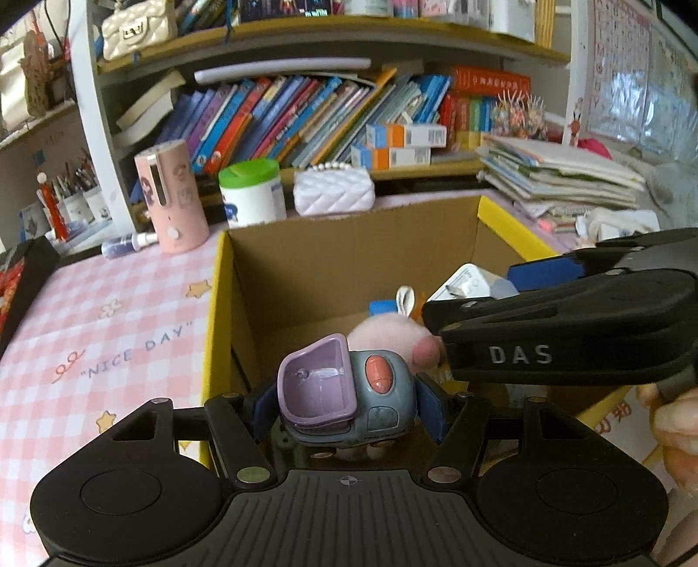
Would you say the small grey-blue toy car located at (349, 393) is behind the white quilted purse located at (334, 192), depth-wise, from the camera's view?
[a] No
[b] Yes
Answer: a
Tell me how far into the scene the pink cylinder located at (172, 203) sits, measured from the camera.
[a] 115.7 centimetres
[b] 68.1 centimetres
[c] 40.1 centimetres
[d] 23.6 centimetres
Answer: c
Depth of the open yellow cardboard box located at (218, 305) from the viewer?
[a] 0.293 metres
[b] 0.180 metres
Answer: b
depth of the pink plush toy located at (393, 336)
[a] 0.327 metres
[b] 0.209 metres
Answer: b
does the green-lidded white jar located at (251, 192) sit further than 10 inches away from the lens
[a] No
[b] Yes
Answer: b
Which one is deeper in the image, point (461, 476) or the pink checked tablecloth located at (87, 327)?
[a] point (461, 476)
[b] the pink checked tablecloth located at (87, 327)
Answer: b
